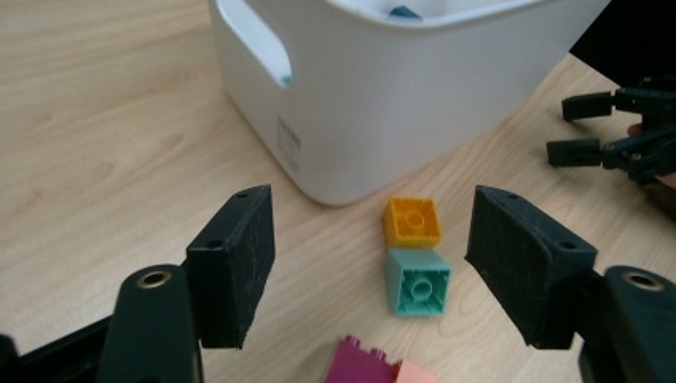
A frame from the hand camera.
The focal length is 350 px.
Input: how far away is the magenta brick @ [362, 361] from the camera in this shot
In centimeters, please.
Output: 17.3 centimeters
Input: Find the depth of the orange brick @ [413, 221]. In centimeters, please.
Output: 23.8 centimeters
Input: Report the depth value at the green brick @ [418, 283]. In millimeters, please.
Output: 215 millimeters
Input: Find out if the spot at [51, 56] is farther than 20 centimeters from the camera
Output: Yes
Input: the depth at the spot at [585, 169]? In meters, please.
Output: 0.323 meters
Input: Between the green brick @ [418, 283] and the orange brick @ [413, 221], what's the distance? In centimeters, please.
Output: 4.3 centimeters
